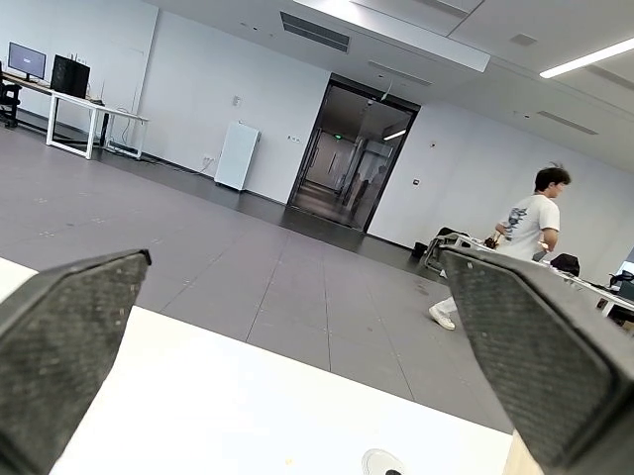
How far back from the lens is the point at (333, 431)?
The depth is 35.2 centimeters.

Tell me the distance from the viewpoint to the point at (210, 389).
I'd estimate 34.5 centimeters.

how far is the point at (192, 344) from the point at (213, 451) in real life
That's roughly 14.4 centimeters.

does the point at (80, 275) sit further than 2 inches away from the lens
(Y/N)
Y.

